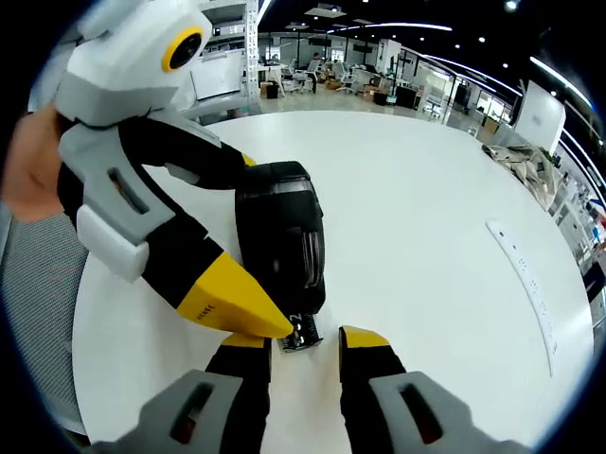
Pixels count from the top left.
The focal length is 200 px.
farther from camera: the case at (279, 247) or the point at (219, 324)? the case at (279, 247)
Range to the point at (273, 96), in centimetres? roughly 326.7 cm
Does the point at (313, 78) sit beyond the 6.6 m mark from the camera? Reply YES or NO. NO
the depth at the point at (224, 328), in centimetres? roughly 7.1 cm
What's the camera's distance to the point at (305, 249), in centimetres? roughly 9.1 cm
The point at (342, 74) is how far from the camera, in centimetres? roughly 366.2 cm
